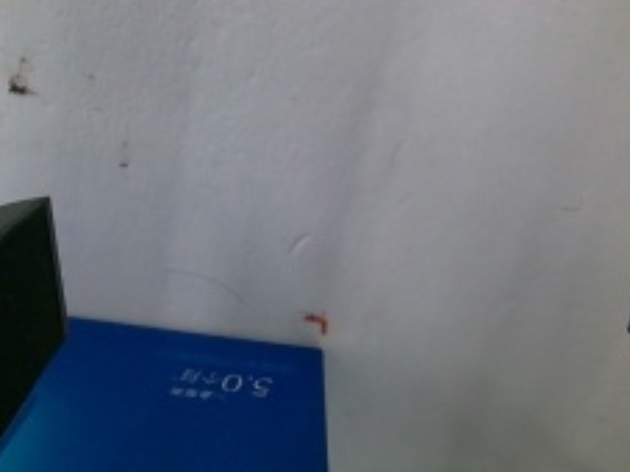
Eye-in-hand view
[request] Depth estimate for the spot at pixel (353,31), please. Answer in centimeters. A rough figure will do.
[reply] roughly 19 cm
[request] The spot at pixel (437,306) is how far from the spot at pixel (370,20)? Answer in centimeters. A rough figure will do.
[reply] roughly 11 cm
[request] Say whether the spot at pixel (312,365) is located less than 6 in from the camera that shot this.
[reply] no
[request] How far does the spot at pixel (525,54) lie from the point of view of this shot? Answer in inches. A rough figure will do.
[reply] roughly 8 in
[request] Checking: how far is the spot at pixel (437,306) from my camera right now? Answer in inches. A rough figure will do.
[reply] roughly 9 in
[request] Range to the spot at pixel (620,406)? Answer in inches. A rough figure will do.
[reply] roughly 10 in
